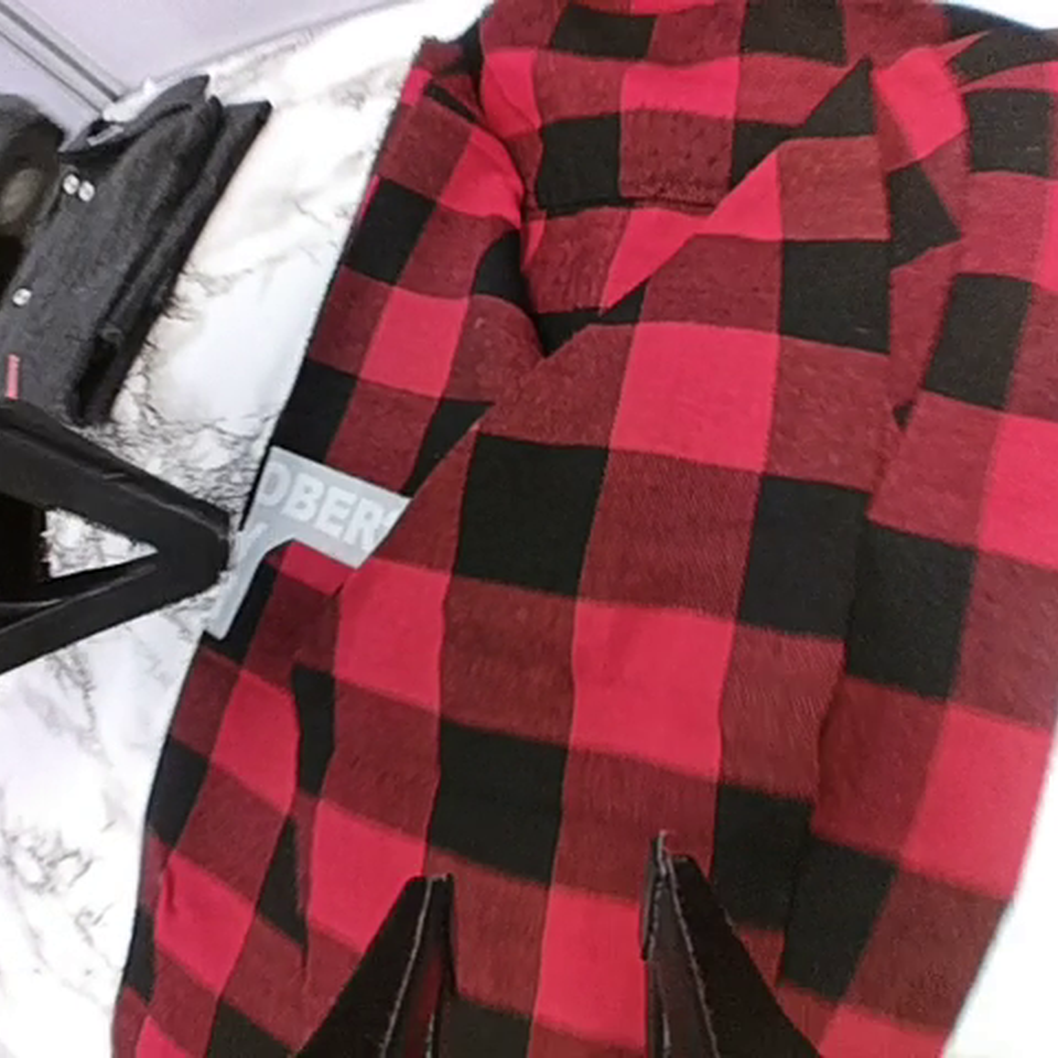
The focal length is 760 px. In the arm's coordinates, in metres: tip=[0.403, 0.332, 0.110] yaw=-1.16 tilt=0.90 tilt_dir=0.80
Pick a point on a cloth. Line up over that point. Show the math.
Cloth: pixel (144, 177)
Where the gripper would land: (686, 851)
Gap right in the picture ≈ -0.260 m
Gap up in the picture ≈ 0.328 m
Picture right, in the arm's axes = (cos(yaw), sin(yaw)) = (cos(-1.16), sin(-1.16)) = (0.399, -0.917)
Picture up, in the arm's axes = (-sin(yaw), cos(yaw)) = (0.917, 0.399)
Move = gap right × picture right + gap up × picture up = -0.260 × (0.399, -0.917) + 0.328 × (0.917, 0.399) = (0.197, 0.369) m
New position = tip + move = (0.403, 0.332) + (0.197, 0.369) = (0.600, 0.701) m
Length of the move = √(0.197² + 0.369²) = 0.418 m
Lined up before the move (within 0.02 m)? 0.418 ≥ 0.02, so no
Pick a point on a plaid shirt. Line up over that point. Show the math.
Plaid shirt: pixel (710, 325)
Where the gripper would land: (686, 851)
Gap right in the picture ≈ 0.022 m
Gap up in the picture ≈ 0.132 m
Picture right, in the arm's axes = (cos(yaw), sin(yaw)) = (cos(-1.16), sin(-1.16)) = (0.399, -0.917)
Picture up, in the arm's axes = (-sin(yaw), cos(yaw)) = (0.917, 0.399)
Move = gap right × picture right + gap up × picture up = 0.022 × (0.399, -0.917) + 0.132 × (0.917, 0.399) = (0.130, 0.032) m
New position = tip + move = (0.403, 0.332) + (0.130, 0.032) = (0.533, 0.364) m
Length of the move = √(0.130² + 0.032²) = 0.134 m
Lined up before the move (within 0.02 m)? 0.134 ≥ 0.02, so no
